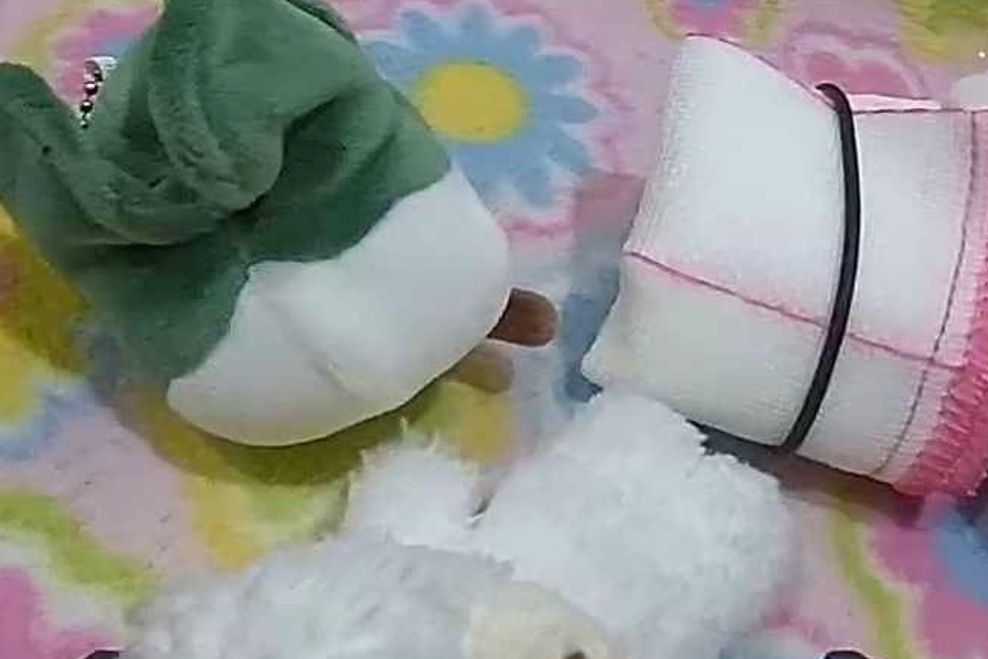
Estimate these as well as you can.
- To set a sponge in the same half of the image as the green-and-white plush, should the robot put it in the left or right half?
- left
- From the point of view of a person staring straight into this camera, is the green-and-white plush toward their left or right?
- right
